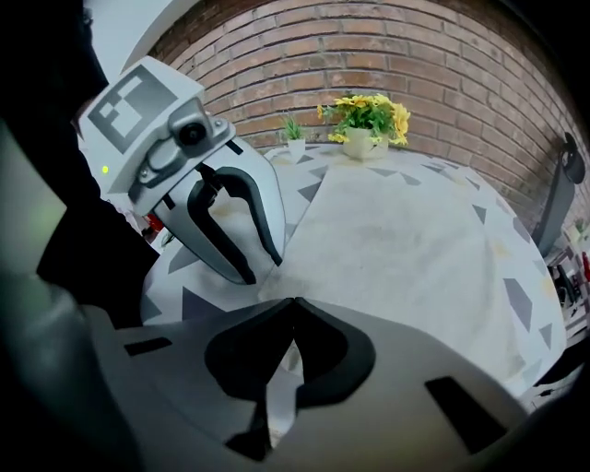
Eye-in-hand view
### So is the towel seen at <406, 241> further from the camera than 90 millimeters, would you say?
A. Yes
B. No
A.

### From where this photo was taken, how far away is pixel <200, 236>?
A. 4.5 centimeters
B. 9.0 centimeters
B.

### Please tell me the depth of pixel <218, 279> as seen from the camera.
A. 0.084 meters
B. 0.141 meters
B.

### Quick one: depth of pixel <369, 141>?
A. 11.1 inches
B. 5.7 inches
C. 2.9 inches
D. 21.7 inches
A.

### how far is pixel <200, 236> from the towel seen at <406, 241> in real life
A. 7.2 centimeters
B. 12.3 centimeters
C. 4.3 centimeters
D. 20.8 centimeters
D.

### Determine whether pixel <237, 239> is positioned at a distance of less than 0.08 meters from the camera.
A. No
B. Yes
A.

